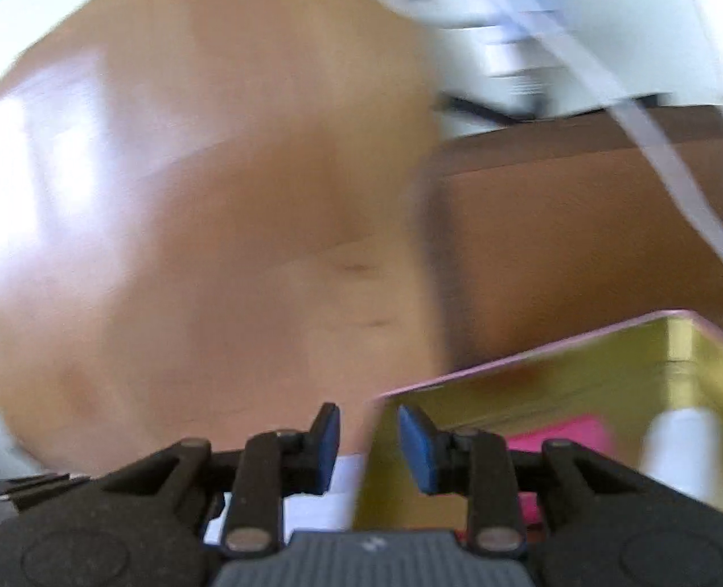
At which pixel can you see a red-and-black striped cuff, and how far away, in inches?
I don't see a red-and-black striped cuff.

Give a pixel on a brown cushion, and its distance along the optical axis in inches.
[579, 230], 12.4 in

